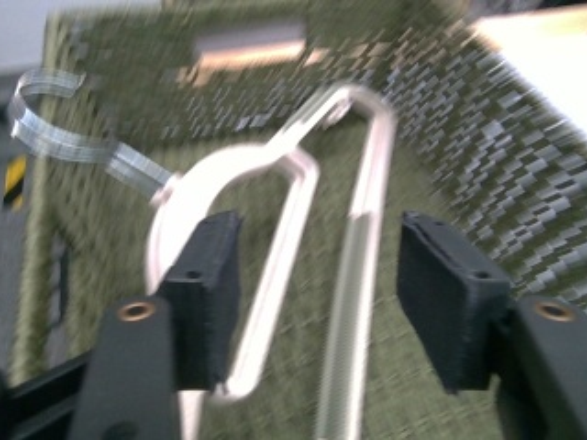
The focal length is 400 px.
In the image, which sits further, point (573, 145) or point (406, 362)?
point (406, 362)

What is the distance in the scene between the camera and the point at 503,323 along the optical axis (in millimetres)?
75

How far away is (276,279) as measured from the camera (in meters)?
0.266

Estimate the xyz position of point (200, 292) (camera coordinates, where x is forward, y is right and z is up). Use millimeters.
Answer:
(73, -17, -13)

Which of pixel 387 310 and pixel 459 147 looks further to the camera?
pixel 459 147

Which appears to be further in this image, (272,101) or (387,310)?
(272,101)

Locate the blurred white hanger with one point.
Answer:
(290, 226)

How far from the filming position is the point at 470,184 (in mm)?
285

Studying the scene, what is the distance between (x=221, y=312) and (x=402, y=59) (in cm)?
31.0

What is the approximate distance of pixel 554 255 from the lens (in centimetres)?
22.8

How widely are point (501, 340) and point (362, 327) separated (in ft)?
0.599

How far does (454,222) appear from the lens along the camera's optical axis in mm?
310

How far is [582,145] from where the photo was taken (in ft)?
0.655

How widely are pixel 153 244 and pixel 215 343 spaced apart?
4.76 inches

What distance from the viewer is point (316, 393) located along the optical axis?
0.231 meters

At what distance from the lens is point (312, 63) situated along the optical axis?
1.052 feet

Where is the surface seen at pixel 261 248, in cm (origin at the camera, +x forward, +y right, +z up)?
(28.5, -2.3, -2.0)

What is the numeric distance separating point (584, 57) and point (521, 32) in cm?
9.4
